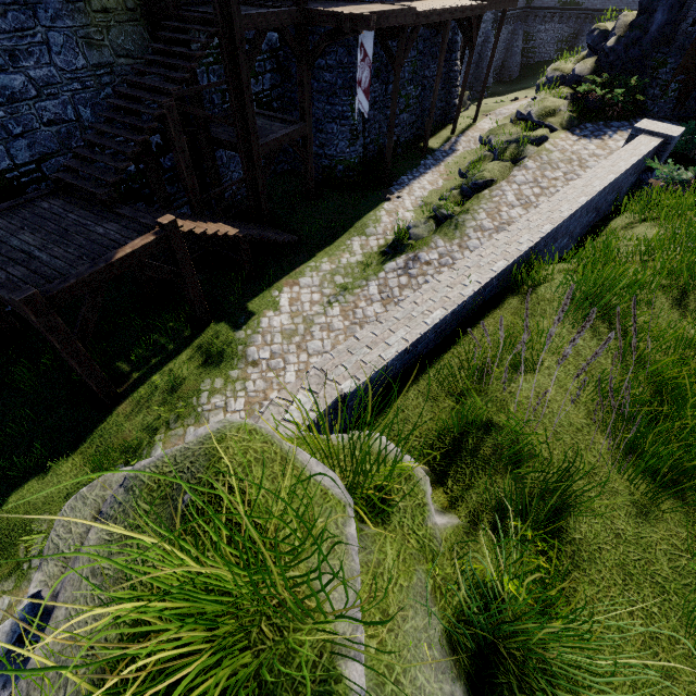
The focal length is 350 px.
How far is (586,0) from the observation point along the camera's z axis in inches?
1443

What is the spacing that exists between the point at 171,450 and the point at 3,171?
11.5 meters

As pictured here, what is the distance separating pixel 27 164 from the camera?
929 cm

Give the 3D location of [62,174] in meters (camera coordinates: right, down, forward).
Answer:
(-7.04, -4.28, 8.59)

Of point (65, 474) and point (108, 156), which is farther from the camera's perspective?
point (108, 156)

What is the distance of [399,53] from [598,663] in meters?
17.0

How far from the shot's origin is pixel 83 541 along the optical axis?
6.78 feet

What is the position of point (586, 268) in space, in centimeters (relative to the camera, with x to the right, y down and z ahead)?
(332, -111, 484)

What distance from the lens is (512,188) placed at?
12.7 metres

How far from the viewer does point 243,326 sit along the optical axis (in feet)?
32.5

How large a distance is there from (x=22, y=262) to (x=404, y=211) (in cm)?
1234

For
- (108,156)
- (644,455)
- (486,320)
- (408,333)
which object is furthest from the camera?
(108,156)

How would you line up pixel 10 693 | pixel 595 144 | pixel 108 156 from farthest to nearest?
pixel 595 144 → pixel 108 156 → pixel 10 693

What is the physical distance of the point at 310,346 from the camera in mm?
9617

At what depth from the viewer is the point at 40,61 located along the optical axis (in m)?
8.72

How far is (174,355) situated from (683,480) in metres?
9.74

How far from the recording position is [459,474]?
299cm

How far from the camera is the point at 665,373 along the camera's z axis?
11.7ft

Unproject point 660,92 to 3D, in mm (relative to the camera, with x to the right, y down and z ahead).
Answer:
(13392, -10923, 14906)

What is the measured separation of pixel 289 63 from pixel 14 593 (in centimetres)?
1910

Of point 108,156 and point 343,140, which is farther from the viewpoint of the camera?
point 343,140

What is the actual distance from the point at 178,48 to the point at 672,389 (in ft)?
40.6
